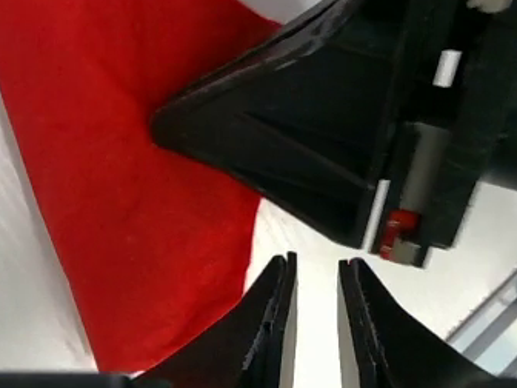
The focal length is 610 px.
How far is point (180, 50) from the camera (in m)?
0.204
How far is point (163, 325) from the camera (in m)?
0.217
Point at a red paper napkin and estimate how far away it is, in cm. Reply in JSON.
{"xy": [100, 22], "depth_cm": 18.8}
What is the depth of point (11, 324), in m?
0.194
